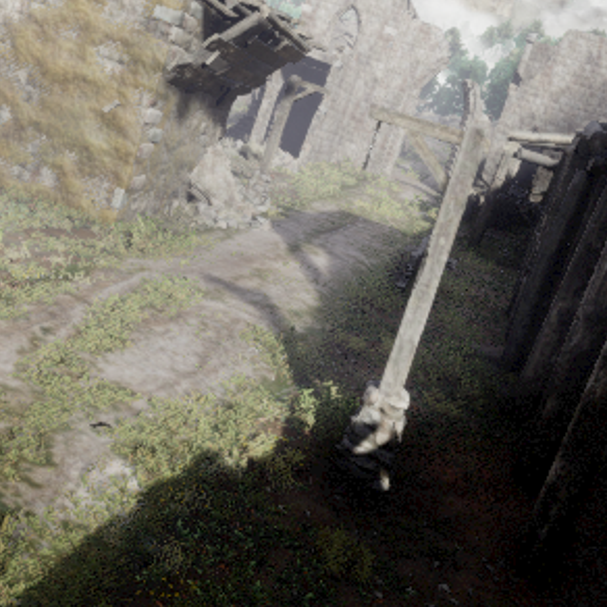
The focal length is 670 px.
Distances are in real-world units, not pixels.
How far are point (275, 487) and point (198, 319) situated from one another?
179 inches

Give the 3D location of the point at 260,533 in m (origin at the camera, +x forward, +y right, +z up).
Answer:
(7.61, -0.45, -2.29)

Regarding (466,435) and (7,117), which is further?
(7,117)

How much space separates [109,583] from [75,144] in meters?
12.3

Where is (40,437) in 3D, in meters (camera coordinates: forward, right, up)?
(7.74, -2.88, -1.38)

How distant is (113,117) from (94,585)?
12.1 meters

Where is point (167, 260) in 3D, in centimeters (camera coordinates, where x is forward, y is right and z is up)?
(1472, -300, 102)

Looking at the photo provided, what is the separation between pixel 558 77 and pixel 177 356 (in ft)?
105

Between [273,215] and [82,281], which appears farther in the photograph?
[273,215]

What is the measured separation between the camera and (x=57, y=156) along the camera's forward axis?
53.5ft

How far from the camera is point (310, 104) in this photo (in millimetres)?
38541

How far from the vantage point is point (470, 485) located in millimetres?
10236

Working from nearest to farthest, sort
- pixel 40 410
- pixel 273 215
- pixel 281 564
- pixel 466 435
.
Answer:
pixel 281 564, pixel 40 410, pixel 466 435, pixel 273 215

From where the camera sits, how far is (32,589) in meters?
6.00

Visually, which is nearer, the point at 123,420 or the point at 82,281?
the point at 123,420

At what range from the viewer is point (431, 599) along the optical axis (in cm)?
769

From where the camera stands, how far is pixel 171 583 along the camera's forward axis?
6667 mm

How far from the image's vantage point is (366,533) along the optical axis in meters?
8.39

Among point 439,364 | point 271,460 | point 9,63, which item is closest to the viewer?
point 271,460

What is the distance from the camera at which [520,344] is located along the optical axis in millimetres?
15200

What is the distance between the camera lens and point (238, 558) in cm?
718

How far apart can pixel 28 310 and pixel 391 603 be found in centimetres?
659

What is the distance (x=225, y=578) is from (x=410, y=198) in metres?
28.9
